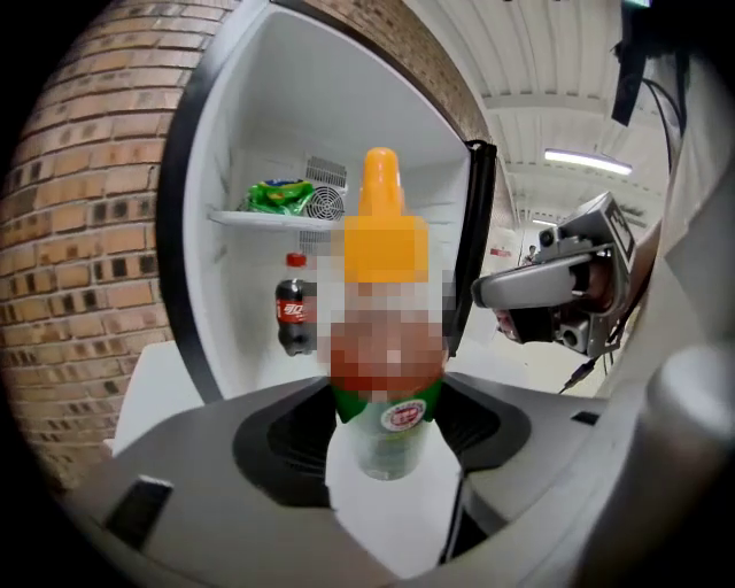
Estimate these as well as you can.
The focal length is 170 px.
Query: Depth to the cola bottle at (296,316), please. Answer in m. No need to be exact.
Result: about 0.23 m
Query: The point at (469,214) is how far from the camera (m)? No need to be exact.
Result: about 0.30 m
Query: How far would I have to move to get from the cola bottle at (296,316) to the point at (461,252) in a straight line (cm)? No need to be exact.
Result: about 31 cm
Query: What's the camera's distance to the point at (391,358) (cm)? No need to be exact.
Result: about 6 cm
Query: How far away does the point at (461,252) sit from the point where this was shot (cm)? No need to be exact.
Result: about 32 cm
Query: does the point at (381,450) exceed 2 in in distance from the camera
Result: yes
